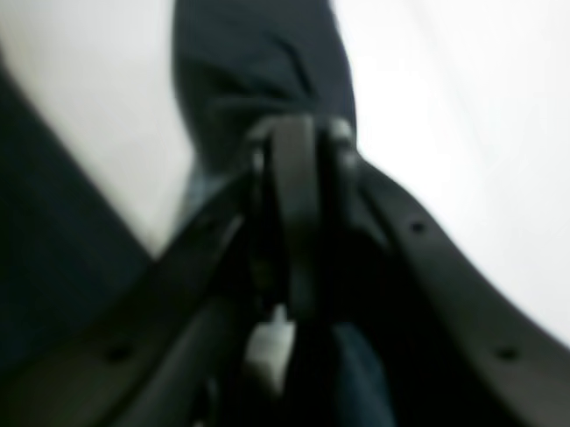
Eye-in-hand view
Q1. Give me the depth of the point at column 430, row 149.
(A) 278 mm
(B) 545 mm
(C) 1067 mm
A1. A

Q2. What's the distance to the point at column 146, row 116 from the camera position?
(A) 430 mm
(B) 160 mm
(C) 262 mm
(D) 97 mm
A2. C

Q3. Is the point at column 341, row 21 nearer to the point the photo was taken from than the point at column 506, row 286?
(A) No
(B) Yes
A3. A

Q4. From this vantage point, how far off is the point at column 425, row 157?
(A) 535 mm
(B) 276 mm
(C) 73 mm
(D) 142 mm
A4. B

Q5. What is the distance between the camera and the point at column 99, row 127?
(A) 453 mm
(B) 256 mm
A5. B

